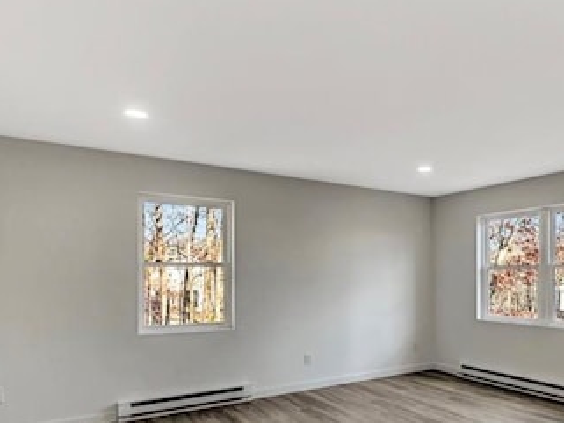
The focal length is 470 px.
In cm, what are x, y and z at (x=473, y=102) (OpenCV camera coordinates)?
(125, -71, 293)

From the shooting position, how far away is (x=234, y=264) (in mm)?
5126

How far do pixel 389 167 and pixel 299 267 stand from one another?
1.56 meters

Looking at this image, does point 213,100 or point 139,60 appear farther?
point 213,100

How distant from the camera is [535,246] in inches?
193

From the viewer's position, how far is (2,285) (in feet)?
14.2

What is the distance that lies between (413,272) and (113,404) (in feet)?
12.6

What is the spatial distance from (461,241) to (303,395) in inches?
111

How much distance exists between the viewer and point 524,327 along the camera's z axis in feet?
15.7

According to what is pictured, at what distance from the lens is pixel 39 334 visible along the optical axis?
4366mm

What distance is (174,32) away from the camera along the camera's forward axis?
2445 millimetres

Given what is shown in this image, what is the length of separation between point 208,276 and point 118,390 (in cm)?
133

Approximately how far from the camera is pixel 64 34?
2573mm

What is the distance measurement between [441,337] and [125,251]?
13.3 feet

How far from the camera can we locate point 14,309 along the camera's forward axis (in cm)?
433

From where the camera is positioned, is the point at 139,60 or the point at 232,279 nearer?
the point at 139,60

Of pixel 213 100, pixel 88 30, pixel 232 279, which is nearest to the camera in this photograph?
pixel 88 30

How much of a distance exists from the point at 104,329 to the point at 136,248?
0.78 meters

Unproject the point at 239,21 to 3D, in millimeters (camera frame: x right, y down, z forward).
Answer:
(-149, -822, 2283)

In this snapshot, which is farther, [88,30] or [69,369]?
[69,369]

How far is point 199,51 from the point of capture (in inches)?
103

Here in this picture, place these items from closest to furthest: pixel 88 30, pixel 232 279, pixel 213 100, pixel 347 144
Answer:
pixel 88 30 < pixel 213 100 < pixel 347 144 < pixel 232 279

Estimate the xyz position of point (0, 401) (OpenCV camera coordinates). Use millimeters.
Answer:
(-2176, 1560, 4200)
